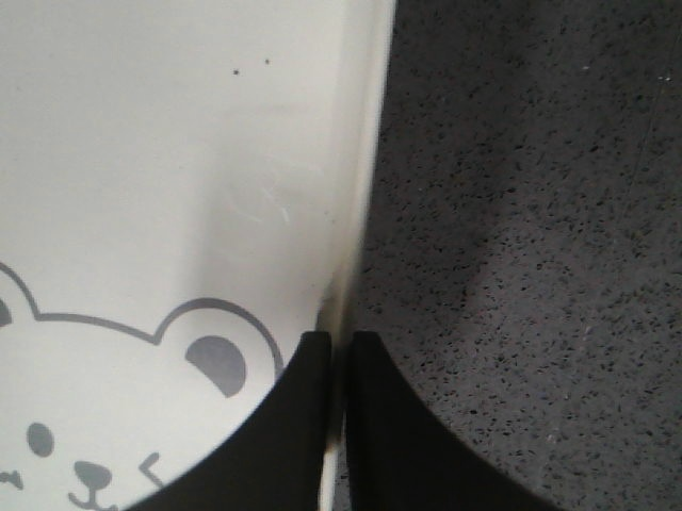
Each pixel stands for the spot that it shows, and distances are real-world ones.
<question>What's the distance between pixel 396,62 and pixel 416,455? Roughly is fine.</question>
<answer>Around 22 centimetres.</answer>
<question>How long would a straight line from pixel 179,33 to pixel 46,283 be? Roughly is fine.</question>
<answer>My estimate is 8 centimetres.</answer>
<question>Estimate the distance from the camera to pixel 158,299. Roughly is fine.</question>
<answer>It's roughly 14 centimetres from the lens.</answer>
